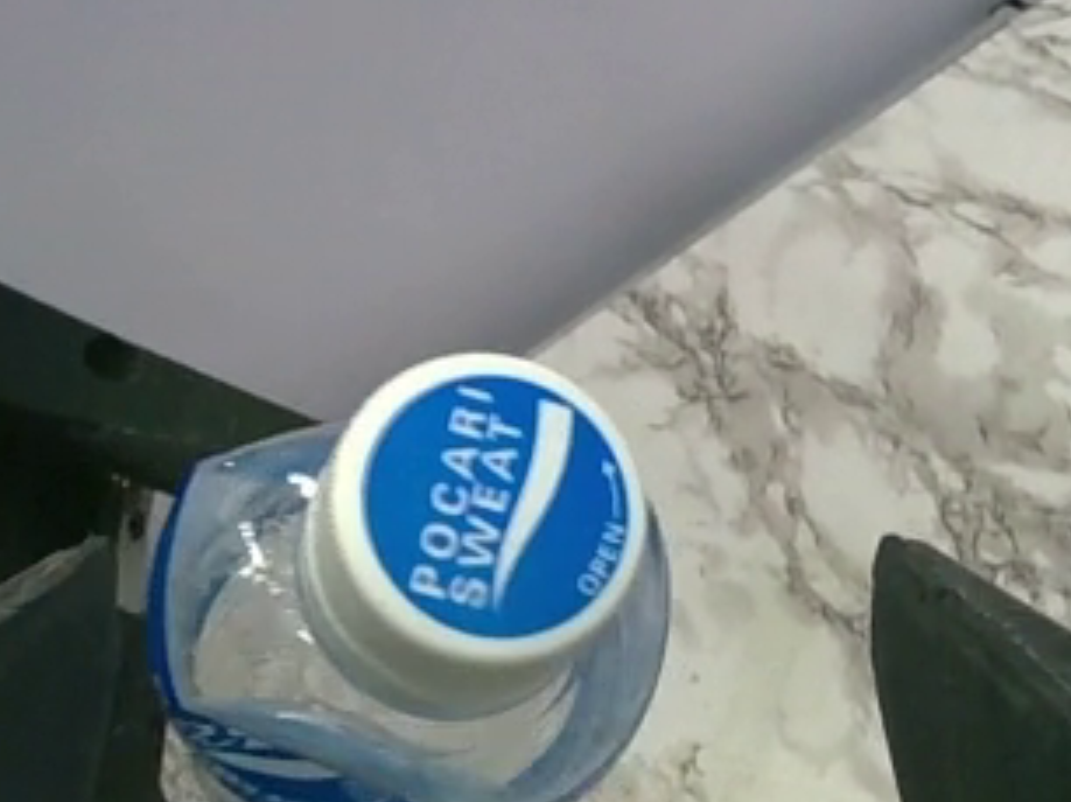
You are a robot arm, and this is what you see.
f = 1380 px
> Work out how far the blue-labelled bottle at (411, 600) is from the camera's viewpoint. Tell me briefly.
About 0.131m.
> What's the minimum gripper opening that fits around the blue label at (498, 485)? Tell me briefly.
About 0.026m across.
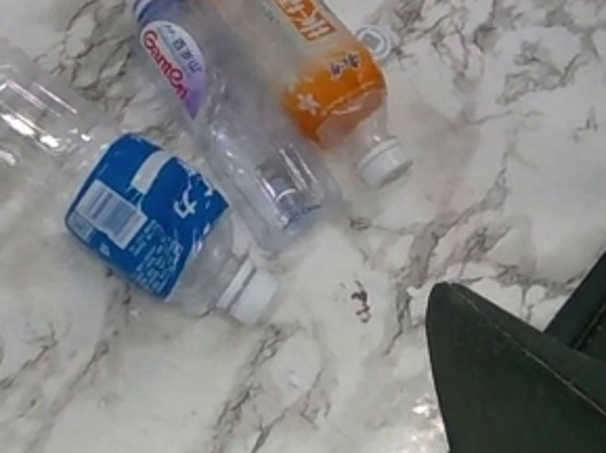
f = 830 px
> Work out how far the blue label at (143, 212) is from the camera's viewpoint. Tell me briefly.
About 0.418m.
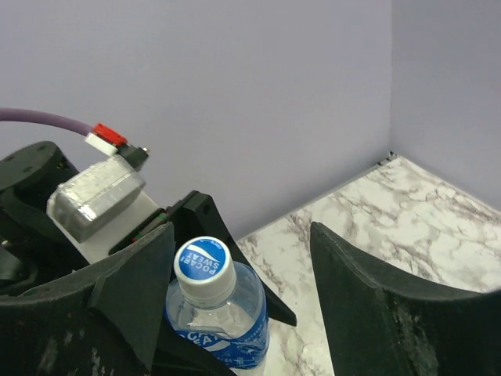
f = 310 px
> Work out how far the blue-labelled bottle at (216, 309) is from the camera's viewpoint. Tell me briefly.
About 0.175m.
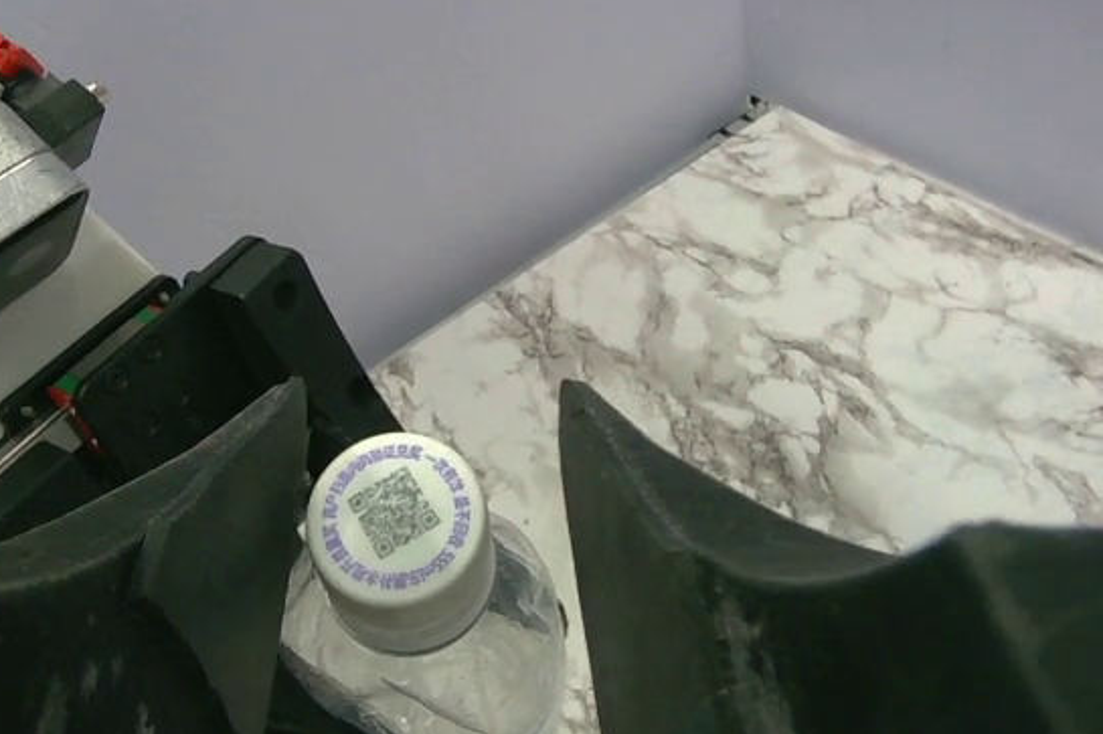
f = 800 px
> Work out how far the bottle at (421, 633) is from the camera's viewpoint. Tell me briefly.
About 0.127m.
